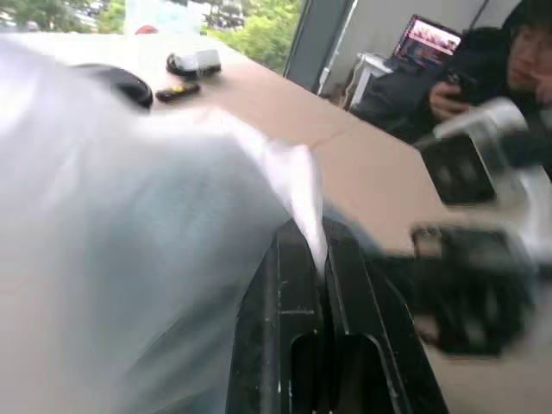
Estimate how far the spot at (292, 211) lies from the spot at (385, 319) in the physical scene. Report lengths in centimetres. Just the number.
3.5
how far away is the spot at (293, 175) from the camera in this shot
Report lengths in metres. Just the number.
0.090
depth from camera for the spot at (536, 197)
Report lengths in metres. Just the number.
0.140
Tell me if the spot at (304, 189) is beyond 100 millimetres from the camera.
No.
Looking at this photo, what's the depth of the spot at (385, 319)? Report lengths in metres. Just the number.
0.060
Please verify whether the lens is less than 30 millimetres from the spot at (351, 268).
No.
